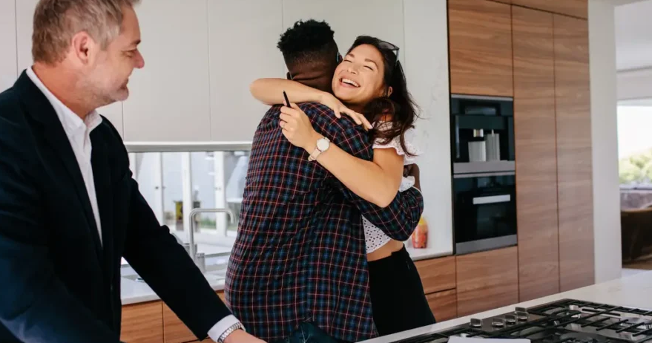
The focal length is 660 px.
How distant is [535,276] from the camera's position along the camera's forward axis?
4.26 meters

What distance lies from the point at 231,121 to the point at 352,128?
1.58 metres

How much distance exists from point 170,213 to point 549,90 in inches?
100

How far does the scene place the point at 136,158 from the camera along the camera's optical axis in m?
3.58

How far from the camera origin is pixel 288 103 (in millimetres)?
1669

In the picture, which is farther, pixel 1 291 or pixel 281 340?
pixel 281 340

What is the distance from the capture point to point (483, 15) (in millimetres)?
3933

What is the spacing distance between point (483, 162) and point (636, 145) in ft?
31.4

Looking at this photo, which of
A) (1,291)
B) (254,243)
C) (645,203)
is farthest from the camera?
(645,203)

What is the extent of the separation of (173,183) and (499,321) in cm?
246

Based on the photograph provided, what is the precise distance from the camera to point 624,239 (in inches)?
318

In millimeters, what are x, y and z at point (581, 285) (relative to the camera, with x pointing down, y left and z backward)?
(789, -1767, -4601)

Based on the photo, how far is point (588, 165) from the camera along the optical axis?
15.2 feet

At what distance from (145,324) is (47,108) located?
5.65ft

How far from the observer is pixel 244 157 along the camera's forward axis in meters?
3.90

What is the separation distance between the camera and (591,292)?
7.14 feet

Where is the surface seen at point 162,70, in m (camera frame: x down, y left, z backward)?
(-0.45, 0.72, -2.93)

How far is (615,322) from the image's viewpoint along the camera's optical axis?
5.67 feet

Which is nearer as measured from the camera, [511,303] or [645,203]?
[511,303]

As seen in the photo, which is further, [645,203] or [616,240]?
[645,203]

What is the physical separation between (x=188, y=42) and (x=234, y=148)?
2.11ft

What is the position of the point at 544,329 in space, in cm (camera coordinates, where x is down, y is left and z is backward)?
(39, -54, -165)

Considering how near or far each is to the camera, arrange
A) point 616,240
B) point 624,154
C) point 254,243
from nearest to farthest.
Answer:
point 254,243 → point 616,240 → point 624,154
